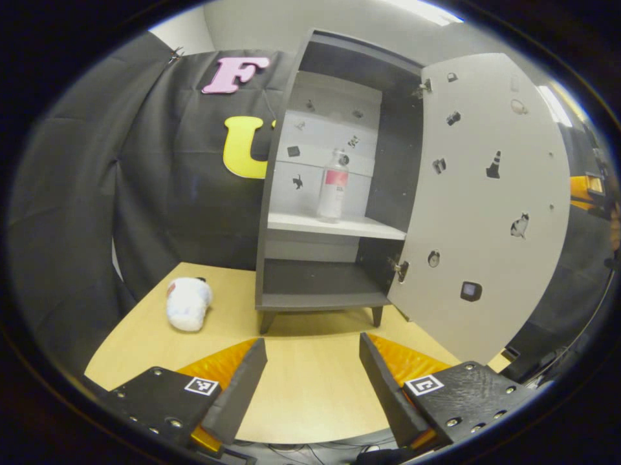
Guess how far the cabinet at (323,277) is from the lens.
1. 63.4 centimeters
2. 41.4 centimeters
1
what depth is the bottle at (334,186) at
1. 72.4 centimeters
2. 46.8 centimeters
2
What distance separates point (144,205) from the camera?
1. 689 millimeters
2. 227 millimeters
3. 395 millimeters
1
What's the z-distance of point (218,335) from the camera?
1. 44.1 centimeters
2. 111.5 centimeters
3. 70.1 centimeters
1
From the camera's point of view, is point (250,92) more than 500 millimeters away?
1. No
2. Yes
2
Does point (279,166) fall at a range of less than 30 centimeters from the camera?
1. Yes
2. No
2
